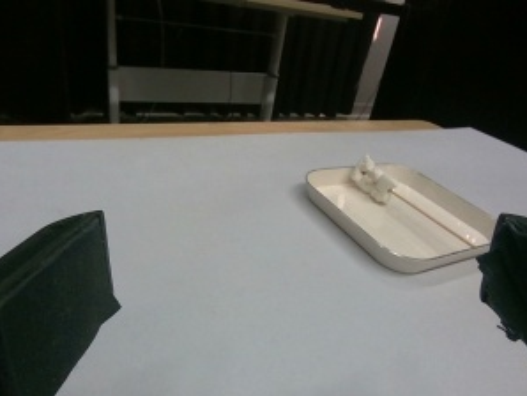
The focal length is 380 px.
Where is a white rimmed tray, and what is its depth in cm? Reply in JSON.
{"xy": [425, 232], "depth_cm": 34.7}
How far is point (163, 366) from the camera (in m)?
0.194
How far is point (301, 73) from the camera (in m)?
2.120
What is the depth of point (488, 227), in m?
0.354
